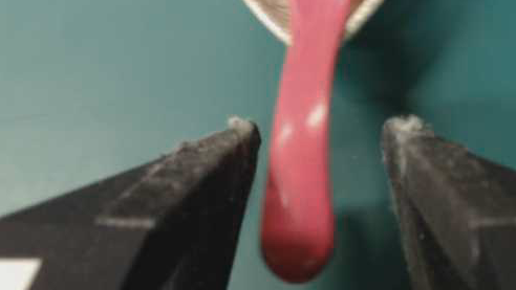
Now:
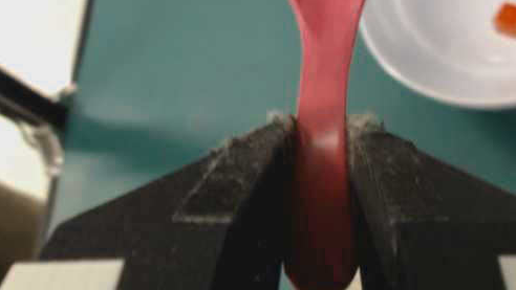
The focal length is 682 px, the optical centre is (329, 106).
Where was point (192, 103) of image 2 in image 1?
out of view
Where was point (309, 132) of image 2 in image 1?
moved
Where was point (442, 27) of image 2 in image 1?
out of view
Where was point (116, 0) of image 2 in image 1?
out of view
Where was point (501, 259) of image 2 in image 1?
on the gripper
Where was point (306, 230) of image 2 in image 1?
moved
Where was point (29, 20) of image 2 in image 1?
out of view
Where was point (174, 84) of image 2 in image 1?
out of view
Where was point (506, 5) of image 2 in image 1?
out of view
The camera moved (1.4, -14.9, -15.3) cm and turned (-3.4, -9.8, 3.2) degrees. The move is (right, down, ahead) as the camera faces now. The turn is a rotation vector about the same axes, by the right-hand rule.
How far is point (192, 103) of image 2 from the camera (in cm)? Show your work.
Match in image 1: out of view, so can't triangulate
Depth by eye ≈ 47.3 cm
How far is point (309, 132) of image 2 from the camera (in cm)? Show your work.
Match in image 1: it moved, so can't triangulate
Depth by eye ≈ 16.2 cm
